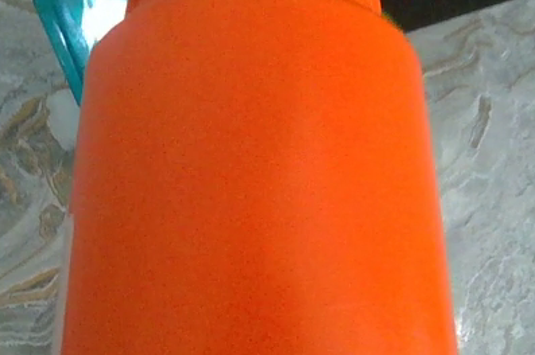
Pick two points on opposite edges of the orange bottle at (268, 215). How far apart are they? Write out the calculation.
Physical size ≈ 4.8 cm
Edge pixels: (73, 215), (439, 215)
Size in pixels = 439 - 73 = 366 px
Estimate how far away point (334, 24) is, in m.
0.067
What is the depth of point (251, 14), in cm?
6.4
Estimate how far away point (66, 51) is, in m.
0.113
